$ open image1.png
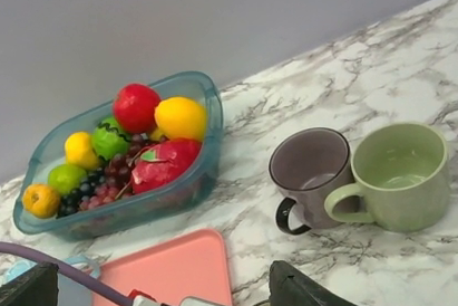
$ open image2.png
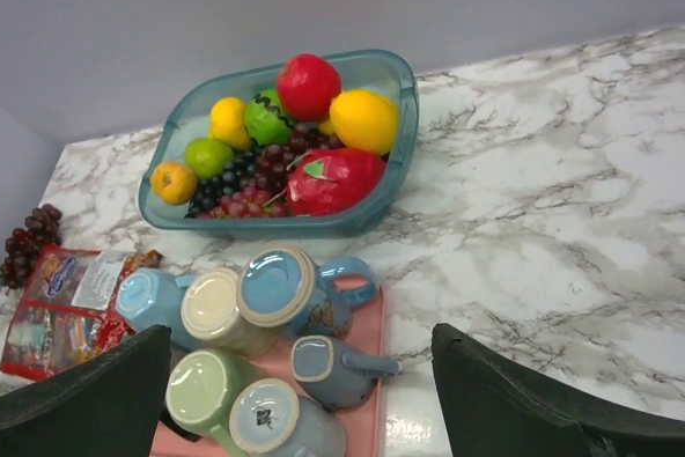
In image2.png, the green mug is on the left.
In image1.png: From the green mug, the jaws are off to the left as seen in the photo.
